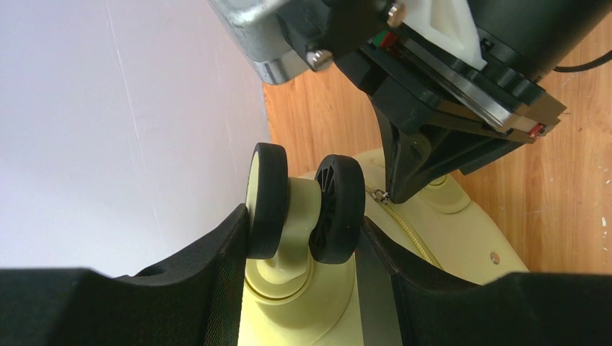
Check the photo: how much farther is the spot at (382, 213) than the spot at (450, 58)?
A. 8 centimeters
B. 17 centimeters
C. 12 centimeters

C. 12 centimeters

The spot at (195, 226) and the spot at (499, 21): which one is nearer to the camera?
A. the spot at (499, 21)
B. the spot at (195, 226)

A. the spot at (499, 21)

The spot at (583, 259) vs the spot at (198, 260), which is nearer the lens?
A. the spot at (583, 259)
B. the spot at (198, 260)

B. the spot at (198, 260)

How far off is the spot at (544, 255) from whoever took this picture?
A. 154 centimeters
B. 15 centimeters
C. 71 centimeters
D. 32 centimeters

D. 32 centimeters

how far the spot at (450, 58) from the spot at (195, 226)
A. 51 centimeters
B. 80 centimeters

A. 51 centimeters

